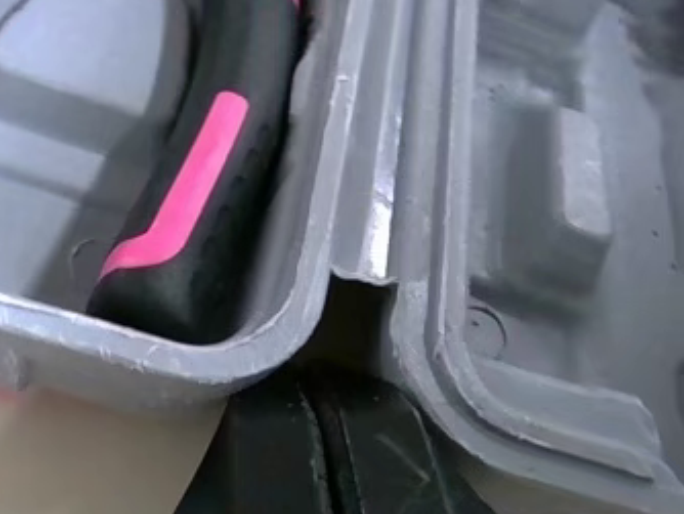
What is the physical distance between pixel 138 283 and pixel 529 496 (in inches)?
1.83

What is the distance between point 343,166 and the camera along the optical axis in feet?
0.308

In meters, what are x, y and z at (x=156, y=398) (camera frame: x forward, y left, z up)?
(0.081, 0.019, -0.015)

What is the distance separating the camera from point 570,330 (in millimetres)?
115

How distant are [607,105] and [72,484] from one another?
0.355ft

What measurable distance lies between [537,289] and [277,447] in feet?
0.178

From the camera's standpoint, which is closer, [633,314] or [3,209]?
[3,209]

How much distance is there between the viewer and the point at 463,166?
0.326ft

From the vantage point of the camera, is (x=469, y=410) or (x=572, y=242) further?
(x=572, y=242)

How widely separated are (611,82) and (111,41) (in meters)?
0.088

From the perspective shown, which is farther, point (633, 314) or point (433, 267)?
point (633, 314)

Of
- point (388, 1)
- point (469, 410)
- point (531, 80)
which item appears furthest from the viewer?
point (531, 80)

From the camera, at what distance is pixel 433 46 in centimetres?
10.9

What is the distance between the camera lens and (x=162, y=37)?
108 millimetres

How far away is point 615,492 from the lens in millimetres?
85

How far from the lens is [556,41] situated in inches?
5.73

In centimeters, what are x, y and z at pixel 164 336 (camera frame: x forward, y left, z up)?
(8.2, 1.8, -0.8)

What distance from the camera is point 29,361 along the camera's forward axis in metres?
0.076

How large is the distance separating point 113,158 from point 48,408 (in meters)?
0.032

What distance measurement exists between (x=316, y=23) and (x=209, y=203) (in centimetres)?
3.8

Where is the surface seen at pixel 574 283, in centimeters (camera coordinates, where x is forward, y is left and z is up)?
(11.6, -3.2, -0.4)

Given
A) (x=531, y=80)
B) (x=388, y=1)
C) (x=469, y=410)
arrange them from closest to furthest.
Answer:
1. (x=469, y=410)
2. (x=388, y=1)
3. (x=531, y=80)

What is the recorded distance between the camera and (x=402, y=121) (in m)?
0.102
